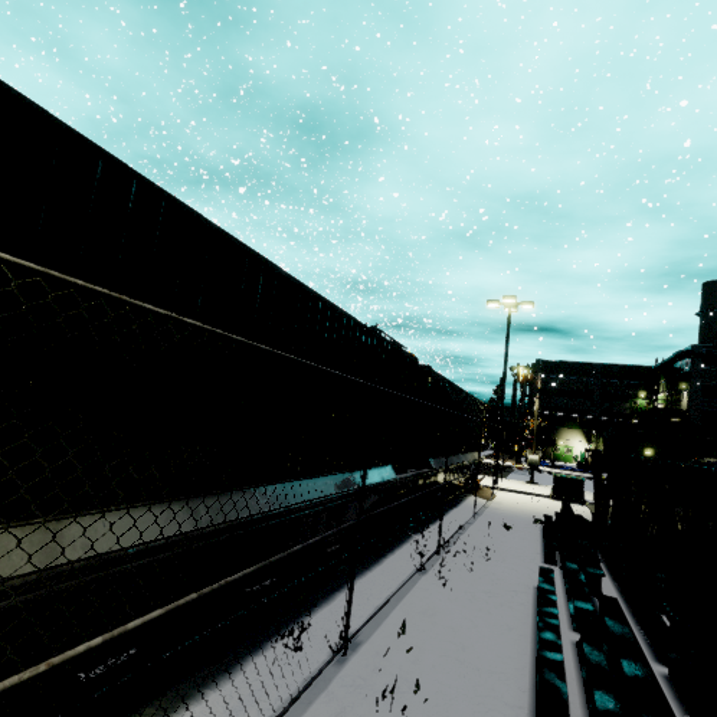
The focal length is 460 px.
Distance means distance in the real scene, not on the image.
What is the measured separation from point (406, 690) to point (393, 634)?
1249mm

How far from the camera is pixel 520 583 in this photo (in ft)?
28.4

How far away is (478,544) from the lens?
11.3 meters

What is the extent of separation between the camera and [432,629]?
620 cm

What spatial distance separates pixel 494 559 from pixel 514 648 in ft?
14.4

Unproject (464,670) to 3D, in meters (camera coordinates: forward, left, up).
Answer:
(5.25, -1.21, -3.57)

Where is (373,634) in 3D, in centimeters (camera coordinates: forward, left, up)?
(587, -20, -354)

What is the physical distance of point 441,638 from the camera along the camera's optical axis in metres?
5.96

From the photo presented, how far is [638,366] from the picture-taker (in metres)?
66.2

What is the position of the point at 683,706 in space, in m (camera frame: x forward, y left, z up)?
(5.05, -3.57, -3.83)

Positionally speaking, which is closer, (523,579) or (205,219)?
(205,219)

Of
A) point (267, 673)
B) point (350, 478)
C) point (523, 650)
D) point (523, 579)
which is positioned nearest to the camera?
point (267, 673)

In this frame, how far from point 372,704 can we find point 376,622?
185cm

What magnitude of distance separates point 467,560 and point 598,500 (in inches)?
252

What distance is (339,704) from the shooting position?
433 centimetres

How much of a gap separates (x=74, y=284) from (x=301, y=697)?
13.8 feet

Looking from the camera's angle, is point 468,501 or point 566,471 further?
point 566,471

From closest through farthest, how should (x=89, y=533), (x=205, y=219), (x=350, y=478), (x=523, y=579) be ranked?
1. (x=89, y=533)
2. (x=205, y=219)
3. (x=350, y=478)
4. (x=523, y=579)

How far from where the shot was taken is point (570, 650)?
6100 mm

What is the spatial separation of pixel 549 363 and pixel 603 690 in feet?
234

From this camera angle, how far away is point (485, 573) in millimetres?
9031

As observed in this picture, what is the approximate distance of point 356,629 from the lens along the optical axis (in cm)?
576

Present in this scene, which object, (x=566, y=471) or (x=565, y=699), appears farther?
(x=566, y=471)
